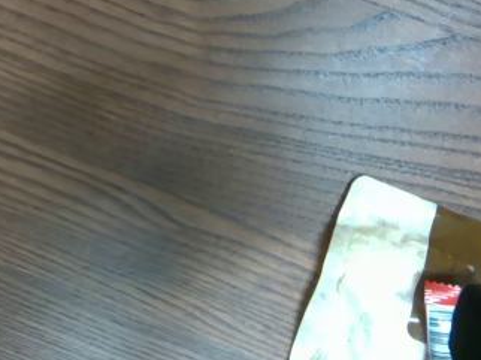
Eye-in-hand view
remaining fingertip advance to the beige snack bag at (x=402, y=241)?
It's 0.124 m.
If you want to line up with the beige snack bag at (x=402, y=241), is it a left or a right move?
Going by the photo, right.
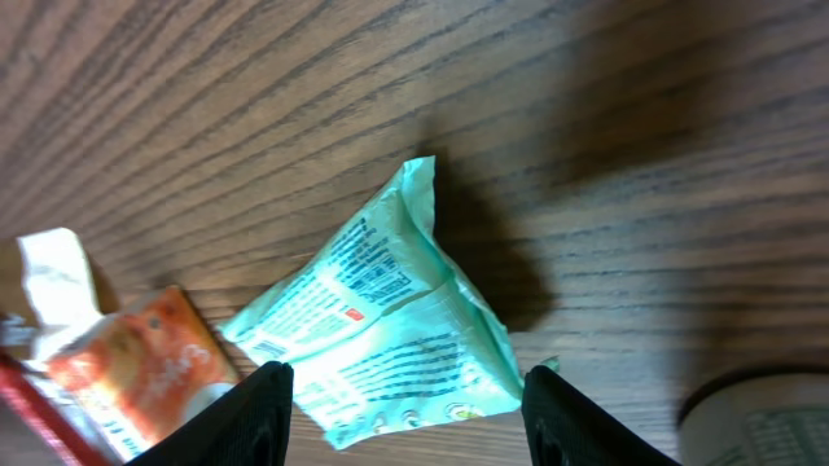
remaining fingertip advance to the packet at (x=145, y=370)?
It's 0.064 m.
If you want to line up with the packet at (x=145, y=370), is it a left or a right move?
Going by the photo, left.
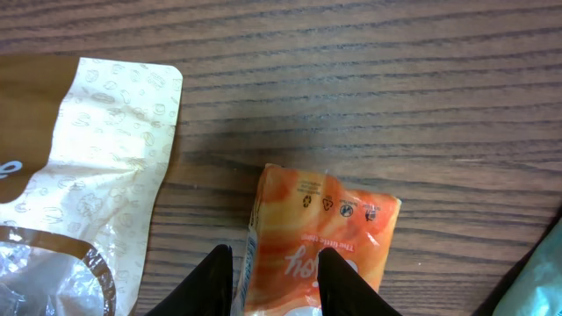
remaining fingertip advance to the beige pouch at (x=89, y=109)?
It's 0.038 m.
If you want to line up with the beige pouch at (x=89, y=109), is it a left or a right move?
Going by the photo, left.
